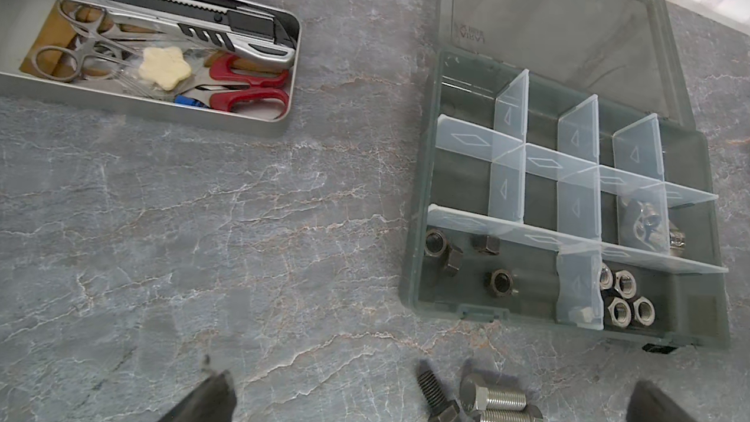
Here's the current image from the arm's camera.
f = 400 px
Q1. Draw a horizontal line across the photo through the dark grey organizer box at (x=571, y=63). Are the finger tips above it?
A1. No.

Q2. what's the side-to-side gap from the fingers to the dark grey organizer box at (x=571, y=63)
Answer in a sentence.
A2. Centering the tool tip on the dark grey organizer box at (x=571, y=63) calls for a sideways translation of 6.1 in right.

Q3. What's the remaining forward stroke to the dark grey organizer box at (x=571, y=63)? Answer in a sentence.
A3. The approach depth from the fingertips to the dark grey organizer box at (x=571, y=63) is about 14.3 in.

